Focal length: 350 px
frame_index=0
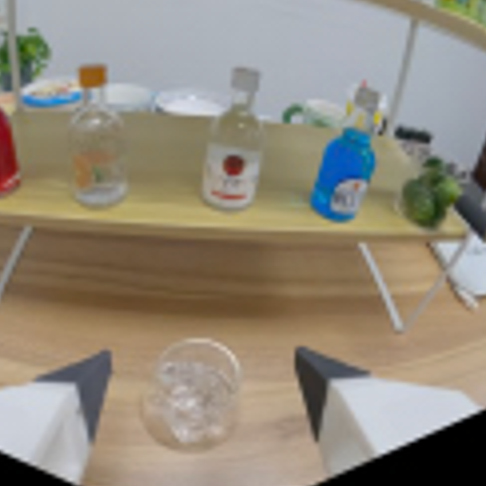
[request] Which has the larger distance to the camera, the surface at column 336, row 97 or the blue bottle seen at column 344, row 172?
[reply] the surface at column 336, row 97
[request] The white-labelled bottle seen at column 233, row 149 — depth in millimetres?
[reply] 217 millimetres
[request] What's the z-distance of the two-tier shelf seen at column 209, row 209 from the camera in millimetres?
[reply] 250 millimetres
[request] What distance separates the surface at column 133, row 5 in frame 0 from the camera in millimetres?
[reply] 1515 millimetres
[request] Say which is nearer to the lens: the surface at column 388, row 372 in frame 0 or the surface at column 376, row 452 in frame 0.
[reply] the surface at column 376, row 452 in frame 0
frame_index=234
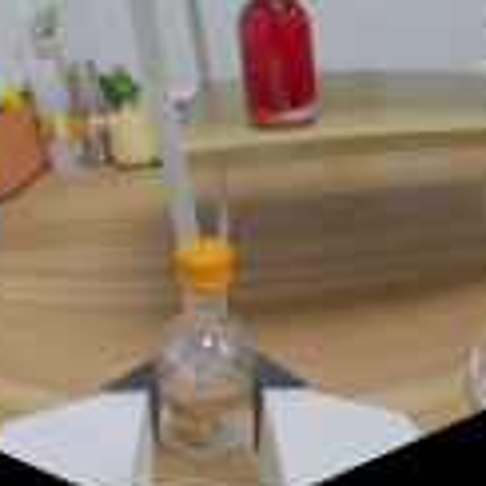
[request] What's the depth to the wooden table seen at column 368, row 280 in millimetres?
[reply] 300 millimetres
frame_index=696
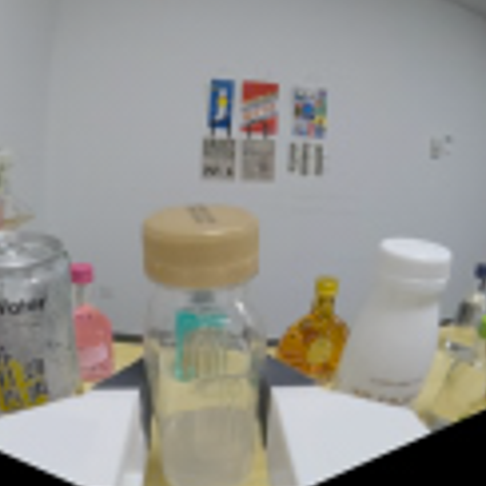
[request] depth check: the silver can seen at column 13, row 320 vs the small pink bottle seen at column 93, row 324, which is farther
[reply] the small pink bottle
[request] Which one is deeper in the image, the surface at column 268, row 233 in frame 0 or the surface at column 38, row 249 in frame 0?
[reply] the surface at column 38, row 249 in frame 0
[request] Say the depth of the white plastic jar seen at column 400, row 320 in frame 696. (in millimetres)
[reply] 148 millimetres
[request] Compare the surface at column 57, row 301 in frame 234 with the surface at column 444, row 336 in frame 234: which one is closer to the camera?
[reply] the surface at column 444, row 336 in frame 234
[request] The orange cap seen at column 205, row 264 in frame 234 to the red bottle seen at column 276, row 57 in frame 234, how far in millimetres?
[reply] 109 millimetres
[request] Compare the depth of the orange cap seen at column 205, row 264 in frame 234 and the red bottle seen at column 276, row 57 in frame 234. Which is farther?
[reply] the red bottle
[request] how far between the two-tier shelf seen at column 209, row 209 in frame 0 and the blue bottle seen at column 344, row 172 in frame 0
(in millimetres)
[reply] 101 millimetres
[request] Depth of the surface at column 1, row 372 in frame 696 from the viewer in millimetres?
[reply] 114 millimetres
